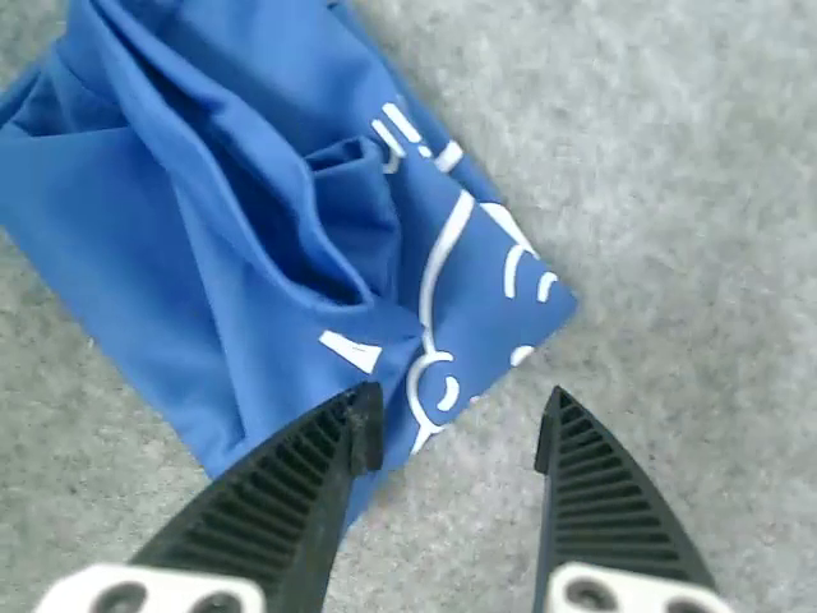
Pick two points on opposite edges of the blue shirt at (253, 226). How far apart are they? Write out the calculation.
Real size: about 12.4 cm
Edges: (104, 351), (413, 95)
Size in the image = sqrt((413 - 104)^2 + (351 - 95)^2) = 401 px
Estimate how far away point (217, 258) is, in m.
0.17
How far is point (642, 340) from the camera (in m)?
0.21
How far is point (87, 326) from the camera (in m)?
0.18
